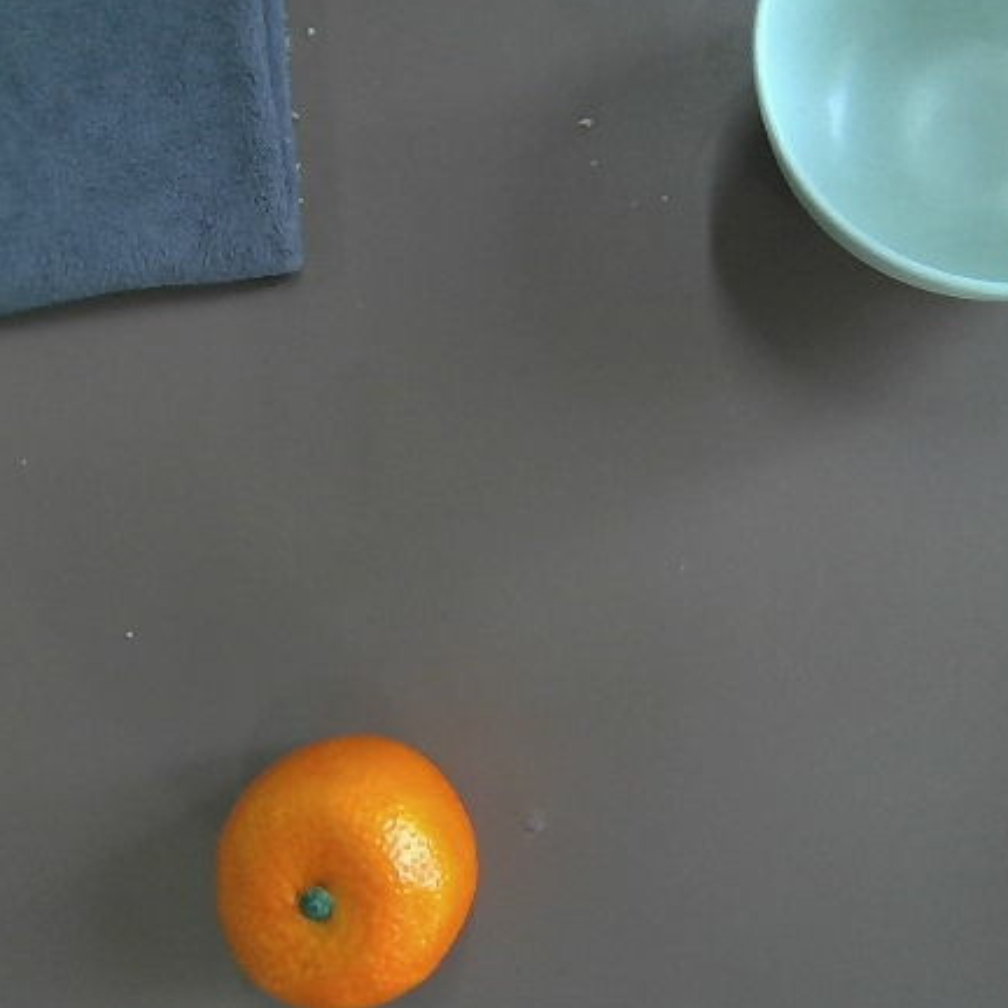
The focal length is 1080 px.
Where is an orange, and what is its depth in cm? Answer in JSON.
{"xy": [346, 866], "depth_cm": 28.0}
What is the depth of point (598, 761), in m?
0.327
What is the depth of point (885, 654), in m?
0.319
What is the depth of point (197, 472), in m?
0.351
